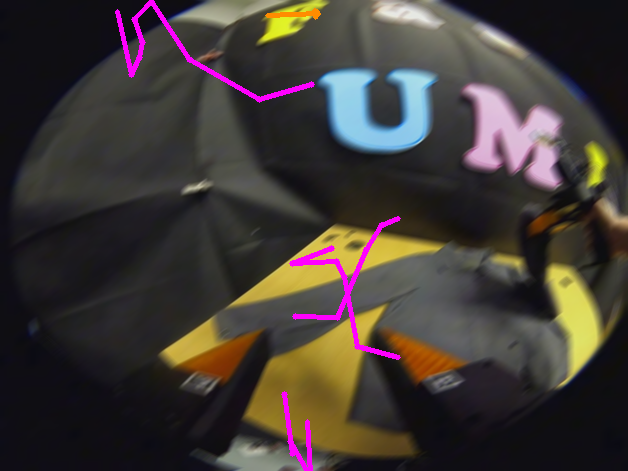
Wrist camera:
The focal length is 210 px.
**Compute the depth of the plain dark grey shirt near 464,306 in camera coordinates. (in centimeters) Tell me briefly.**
Estimated at 33.7 cm.

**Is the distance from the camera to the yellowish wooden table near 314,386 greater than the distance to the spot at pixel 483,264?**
Nope.

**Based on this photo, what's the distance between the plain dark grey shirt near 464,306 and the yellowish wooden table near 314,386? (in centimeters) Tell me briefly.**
My estimate is 35.1 cm.

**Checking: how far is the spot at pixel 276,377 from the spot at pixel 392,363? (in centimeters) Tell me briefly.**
Just about 22.5 cm.

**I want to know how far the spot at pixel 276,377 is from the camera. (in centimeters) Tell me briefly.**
About 23.5 cm.

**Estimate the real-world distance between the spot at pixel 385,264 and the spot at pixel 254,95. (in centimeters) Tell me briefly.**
About 76.9 cm.

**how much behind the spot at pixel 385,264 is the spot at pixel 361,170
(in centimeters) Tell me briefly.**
That's about 8.6 cm.

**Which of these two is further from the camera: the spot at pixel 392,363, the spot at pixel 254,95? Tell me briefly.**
That's the spot at pixel 254,95.

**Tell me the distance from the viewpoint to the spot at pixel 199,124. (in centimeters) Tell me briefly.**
I'd say 53.6 cm.

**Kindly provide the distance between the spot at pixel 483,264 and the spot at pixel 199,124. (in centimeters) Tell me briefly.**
They're about 102.0 cm apart.

